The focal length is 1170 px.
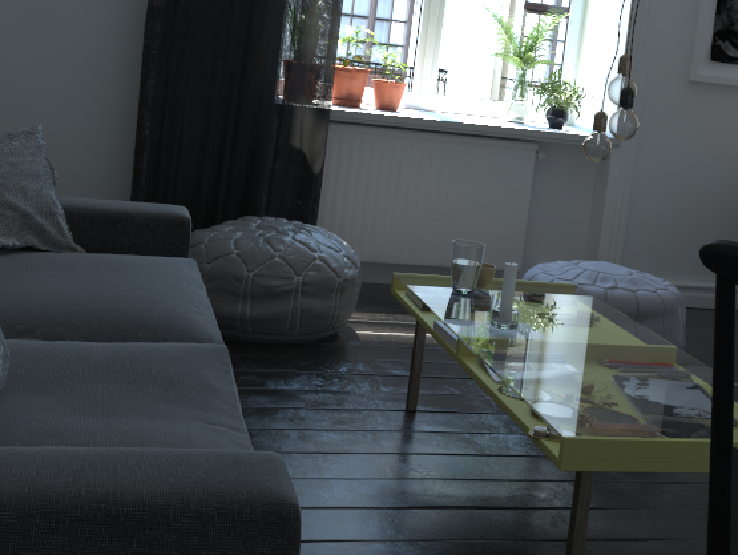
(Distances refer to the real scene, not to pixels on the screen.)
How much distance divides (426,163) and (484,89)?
690 millimetres

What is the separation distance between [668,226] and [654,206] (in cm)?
12

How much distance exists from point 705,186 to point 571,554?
3404 mm

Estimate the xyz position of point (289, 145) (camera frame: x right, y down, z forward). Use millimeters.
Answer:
(-332, -546, 4880)

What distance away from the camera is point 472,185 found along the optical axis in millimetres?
5241

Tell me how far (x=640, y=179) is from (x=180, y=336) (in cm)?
313

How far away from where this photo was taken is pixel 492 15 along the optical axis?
17.7ft

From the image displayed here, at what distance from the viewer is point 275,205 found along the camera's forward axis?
194 inches

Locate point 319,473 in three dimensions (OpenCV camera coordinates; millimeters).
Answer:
(-120, 484, 3103)

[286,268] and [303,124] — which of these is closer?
[286,268]

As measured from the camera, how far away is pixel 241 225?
14.3 ft

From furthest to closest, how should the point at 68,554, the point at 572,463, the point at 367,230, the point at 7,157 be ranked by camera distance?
the point at 367,230, the point at 7,157, the point at 572,463, the point at 68,554

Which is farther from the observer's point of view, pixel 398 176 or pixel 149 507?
pixel 398 176

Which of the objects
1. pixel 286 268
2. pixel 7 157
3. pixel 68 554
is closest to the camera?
pixel 68 554

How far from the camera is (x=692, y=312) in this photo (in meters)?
5.49

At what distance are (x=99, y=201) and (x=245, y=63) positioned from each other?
4.05ft

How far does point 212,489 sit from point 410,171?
3.59 metres

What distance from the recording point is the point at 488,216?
208 inches

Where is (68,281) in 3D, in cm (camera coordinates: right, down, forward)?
(-77, 0, 311)

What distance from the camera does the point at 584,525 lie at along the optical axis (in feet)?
7.95

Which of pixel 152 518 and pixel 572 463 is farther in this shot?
pixel 572 463

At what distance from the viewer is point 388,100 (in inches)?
206

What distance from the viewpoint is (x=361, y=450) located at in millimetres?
3286
